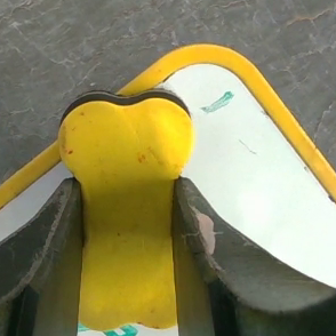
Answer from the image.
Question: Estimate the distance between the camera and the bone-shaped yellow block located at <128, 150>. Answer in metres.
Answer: 0.136 m

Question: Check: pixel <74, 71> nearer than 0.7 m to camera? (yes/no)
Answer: yes

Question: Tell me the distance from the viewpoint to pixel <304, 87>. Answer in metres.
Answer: 0.392 m

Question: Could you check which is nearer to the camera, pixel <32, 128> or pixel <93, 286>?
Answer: pixel <93, 286>

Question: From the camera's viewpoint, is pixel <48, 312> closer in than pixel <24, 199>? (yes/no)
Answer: yes

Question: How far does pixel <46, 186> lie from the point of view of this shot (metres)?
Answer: 0.151 m

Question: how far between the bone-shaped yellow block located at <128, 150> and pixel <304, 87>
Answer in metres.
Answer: 0.288 m

